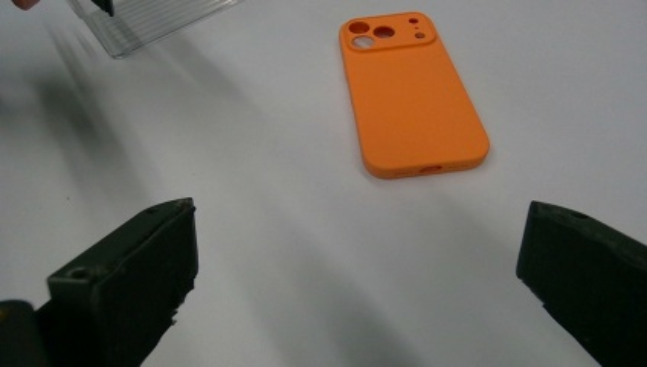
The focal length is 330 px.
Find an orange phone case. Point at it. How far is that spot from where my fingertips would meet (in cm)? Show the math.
Where the fingertips would meet: pixel (349, 202), depth: about 11.2 cm
Orange phone case: pixel (421, 132), depth: about 20.0 cm
Forward = object depth - fingertip depth = 20.0 - 11.2 = 8.8 cm
Right of the fingertips: about 5.0 cm
Down from the fingertips: about -3.7 cm
Distance = sqrt(forward^2 + right^2 + down^2) = sqrt(8.8^2 + 5.0^2 + (-3.7)^2) = 10.8 cm
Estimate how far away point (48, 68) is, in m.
0.303
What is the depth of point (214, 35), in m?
0.304
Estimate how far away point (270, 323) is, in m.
0.159
